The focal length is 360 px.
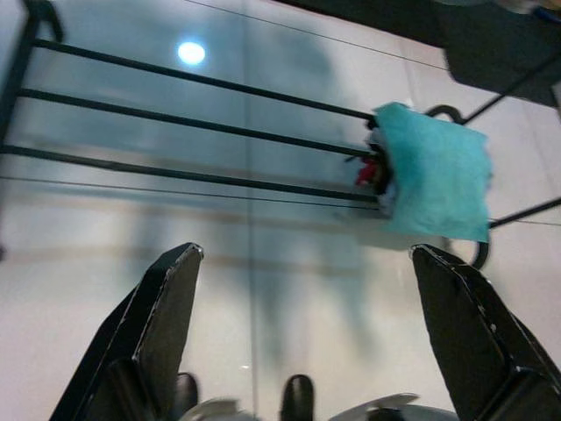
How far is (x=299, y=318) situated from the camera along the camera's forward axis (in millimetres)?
738

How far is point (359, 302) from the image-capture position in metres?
0.800

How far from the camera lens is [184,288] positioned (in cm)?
9.8

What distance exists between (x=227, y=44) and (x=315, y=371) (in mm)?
779

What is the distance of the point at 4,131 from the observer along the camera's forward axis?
24.72 inches

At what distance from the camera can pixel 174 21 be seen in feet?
2.780

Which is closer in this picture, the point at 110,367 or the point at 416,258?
the point at 110,367

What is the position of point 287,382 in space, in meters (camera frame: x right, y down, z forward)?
(0.009, 0.335, 0.686)

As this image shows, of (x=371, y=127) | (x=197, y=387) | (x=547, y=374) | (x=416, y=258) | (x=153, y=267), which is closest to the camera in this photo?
(x=547, y=374)

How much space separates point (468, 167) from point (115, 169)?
732mm

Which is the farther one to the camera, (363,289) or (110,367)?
(363,289)

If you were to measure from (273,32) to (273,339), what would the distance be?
2.489 ft

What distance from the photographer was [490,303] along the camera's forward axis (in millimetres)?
78

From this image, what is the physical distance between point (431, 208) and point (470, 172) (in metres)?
0.130

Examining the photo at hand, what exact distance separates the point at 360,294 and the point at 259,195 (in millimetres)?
319

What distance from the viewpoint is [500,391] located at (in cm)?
7.1

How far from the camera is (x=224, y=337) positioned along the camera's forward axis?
671 mm

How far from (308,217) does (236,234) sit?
175 millimetres

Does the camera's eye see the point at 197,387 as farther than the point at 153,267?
Yes

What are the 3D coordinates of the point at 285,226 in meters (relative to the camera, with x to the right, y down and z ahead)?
(0.004, 0.038, 0.788)

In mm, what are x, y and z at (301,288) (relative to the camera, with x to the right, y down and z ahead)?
(40, 168, 763)

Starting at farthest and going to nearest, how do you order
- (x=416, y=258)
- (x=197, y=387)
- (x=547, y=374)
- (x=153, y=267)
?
(x=197, y=387), (x=416, y=258), (x=153, y=267), (x=547, y=374)

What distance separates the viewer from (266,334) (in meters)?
0.702
